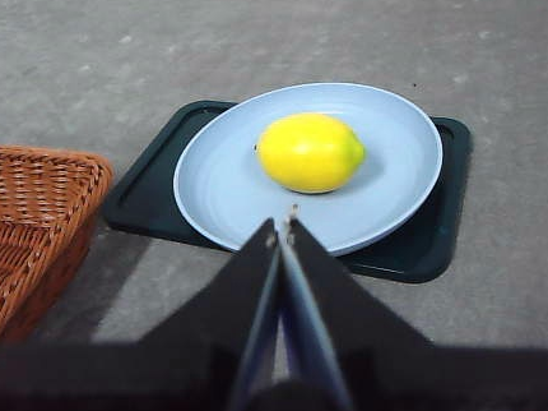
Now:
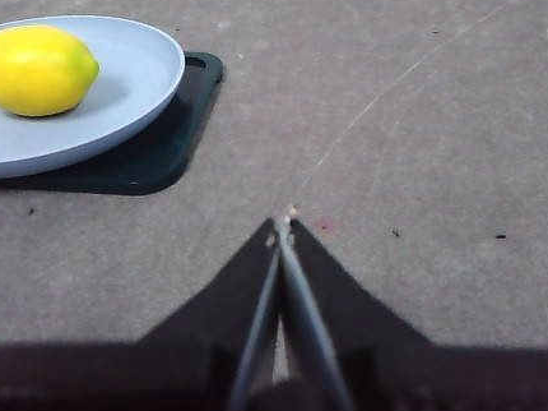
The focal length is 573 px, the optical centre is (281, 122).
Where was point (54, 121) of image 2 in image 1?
[324, 199]
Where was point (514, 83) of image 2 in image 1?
out of view
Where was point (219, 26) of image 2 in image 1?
[457, 80]
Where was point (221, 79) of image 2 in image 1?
[469, 150]
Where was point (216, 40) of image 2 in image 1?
[455, 98]
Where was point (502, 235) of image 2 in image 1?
out of view
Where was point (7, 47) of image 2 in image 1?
[292, 140]
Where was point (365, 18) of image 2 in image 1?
out of view
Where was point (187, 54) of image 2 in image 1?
[432, 119]
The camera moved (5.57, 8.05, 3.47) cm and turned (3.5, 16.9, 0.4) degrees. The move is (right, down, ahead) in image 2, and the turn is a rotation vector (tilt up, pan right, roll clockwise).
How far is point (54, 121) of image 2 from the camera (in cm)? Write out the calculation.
Match in image 1: (324, 199)
Lens distortion: small
Without the rotation = (324, 199) rotated by (-3.5, -16.9, -0.4) degrees = (153, 238)
Shift in y = 238 - 121 = 117 px
Pixels from centre = 238 - 122 = 116 px
Depth = (focal length × move down - pixels from centre × move ahead) / shift = (573 × 8.05 - 116 × 3.47) / 117 = (4612.65 - 402.52) / 117 = 4210.13 / 117 = 36.0 cm
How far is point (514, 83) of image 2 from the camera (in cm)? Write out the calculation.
Match in image 1: out of view, so can't triangulate
Estimated depth ≈ 41.7 cm
